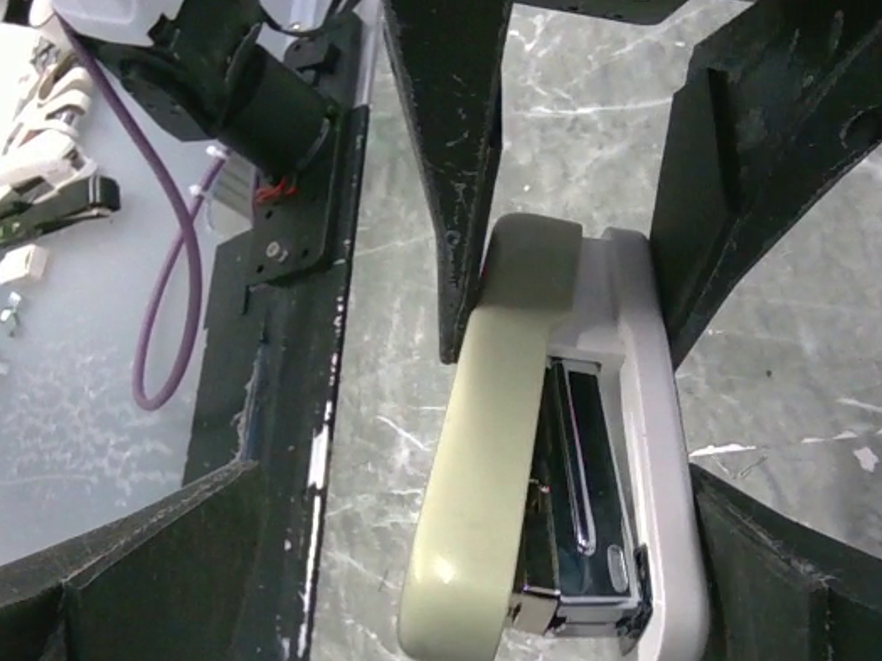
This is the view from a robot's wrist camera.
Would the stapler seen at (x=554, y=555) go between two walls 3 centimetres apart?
No.
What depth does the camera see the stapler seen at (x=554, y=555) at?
Estimated at 12 centimetres.
